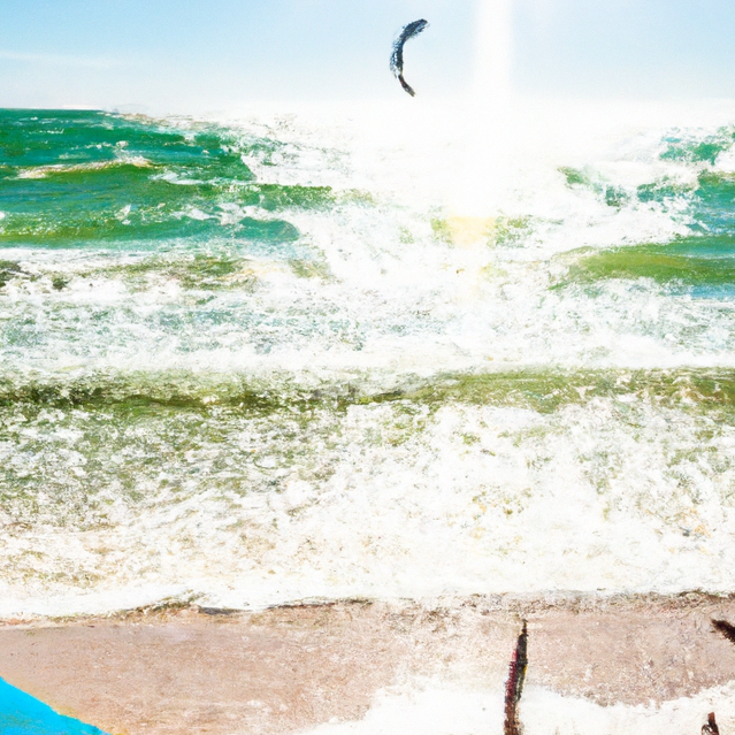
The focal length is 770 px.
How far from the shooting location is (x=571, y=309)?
28.2 ft

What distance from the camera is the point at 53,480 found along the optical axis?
14.8 ft

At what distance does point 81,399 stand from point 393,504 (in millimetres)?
2759

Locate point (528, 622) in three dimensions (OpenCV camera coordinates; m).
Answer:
(0.72, 1.15, 3.41)

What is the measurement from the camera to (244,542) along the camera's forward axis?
13.0 feet

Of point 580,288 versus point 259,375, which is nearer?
point 259,375

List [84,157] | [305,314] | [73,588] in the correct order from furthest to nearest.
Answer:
[84,157]
[305,314]
[73,588]

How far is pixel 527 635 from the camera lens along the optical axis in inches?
131

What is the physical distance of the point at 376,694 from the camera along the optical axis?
9.83ft

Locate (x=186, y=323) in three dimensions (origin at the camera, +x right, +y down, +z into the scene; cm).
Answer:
(-186, -44, 782)

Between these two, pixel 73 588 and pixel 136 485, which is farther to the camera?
pixel 136 485

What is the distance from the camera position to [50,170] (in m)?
19.7

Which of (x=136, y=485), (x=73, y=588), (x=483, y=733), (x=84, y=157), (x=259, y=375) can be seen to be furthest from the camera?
(x=84, y=157)

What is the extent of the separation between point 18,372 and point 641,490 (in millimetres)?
4858

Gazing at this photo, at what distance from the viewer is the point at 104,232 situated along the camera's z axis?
13.0 m

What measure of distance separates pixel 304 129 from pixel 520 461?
84.8 feet

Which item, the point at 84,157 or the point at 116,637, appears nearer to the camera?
the point at 116,637

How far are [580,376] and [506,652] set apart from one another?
3554 mm

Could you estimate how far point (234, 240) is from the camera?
12474 millimetres

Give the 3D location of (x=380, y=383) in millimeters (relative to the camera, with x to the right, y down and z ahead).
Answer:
(94, 138, 6265)

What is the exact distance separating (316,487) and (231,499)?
519 millimetres

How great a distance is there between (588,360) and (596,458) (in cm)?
203

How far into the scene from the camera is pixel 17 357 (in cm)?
661
